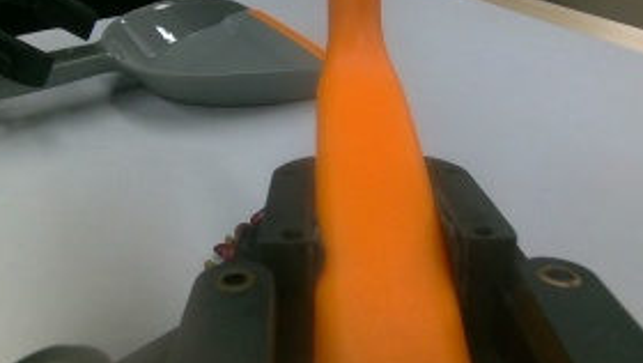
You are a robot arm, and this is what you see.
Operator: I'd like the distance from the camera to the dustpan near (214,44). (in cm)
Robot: 39.9
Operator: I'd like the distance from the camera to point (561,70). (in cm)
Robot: 34.1
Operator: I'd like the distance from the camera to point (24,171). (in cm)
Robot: 27.4
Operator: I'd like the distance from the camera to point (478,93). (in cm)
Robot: 32.1
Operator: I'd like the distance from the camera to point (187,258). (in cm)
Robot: 21.4
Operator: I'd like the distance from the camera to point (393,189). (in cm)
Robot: 9.0
